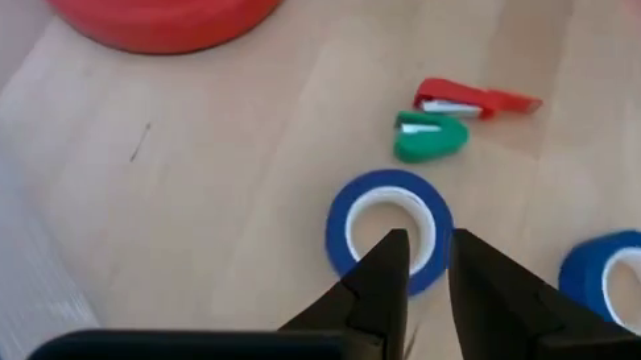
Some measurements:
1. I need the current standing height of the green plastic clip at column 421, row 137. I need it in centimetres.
The green plastic clip at column 421, row 137 stands 1.6 cm high.
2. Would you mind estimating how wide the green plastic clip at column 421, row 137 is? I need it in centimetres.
The physical width of the green plastic clip at column 421, row 137 comes out to 2.5 cm.
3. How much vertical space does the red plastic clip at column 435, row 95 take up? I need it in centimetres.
As it sits, the red plastic clip at column 435, row 95 is 1.7 cm tall.
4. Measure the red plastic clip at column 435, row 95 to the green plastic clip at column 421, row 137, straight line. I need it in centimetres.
The Euclidean distance from the red plastic clip at column 435, row 95 to the green plastic clip at column 421, row 137 measures 2.6 cm.
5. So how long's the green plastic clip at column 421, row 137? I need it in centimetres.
Lengthwise, the green plastic clip at column 421, row 137 comes in at around 3.9 cm.
